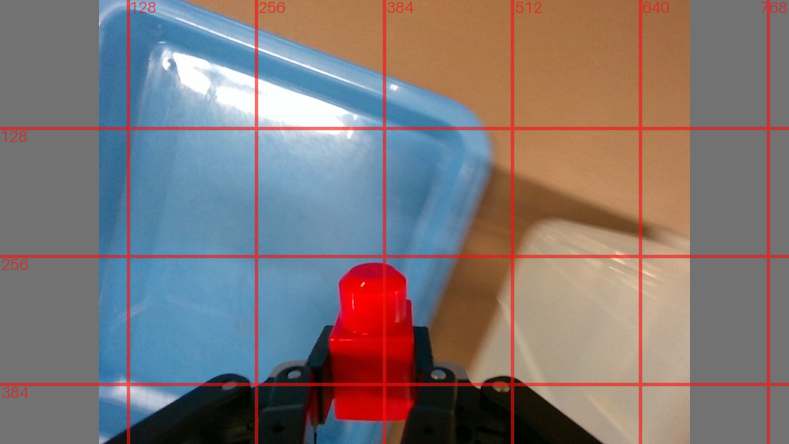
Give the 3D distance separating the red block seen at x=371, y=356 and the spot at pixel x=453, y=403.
3.9 centimeters
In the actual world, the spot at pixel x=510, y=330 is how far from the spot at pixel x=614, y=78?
19.1 centimeters
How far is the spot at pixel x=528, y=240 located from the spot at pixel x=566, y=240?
2.7 centimeters
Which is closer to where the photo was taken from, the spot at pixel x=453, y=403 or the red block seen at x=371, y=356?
the spot at pixel x=453, y=403
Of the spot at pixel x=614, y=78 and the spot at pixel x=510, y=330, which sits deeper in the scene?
the spot at pixel x=510, y=330
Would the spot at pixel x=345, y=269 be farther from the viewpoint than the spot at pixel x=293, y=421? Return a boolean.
true
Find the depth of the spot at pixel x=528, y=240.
25.8 centimeters
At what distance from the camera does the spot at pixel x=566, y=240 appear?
25.7 centimeters
